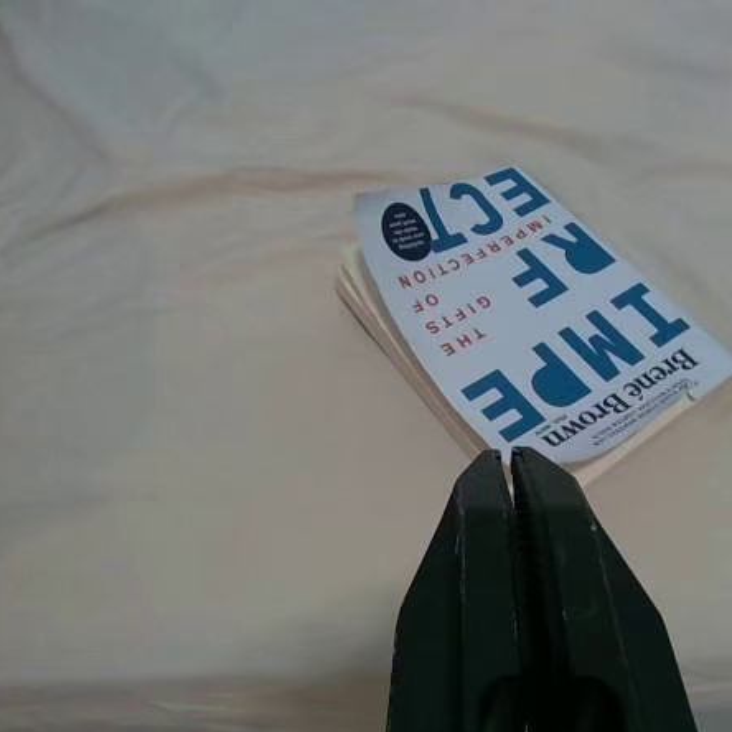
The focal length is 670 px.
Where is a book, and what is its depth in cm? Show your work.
Position in the image: (534, 314)
Endpoints: (372, 193), (643, 438)
Span in the image = √((643 − 372)² + (438 − 193)²) = 365 px
Actual span ≈ 19.6 cm
Depth = focal length × actual span ÷ span in the image = 670 × 19.6 ÷ 365 = 36.0 cm
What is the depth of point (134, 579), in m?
0.348
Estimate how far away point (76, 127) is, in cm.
53.8
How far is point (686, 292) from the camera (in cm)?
38.1
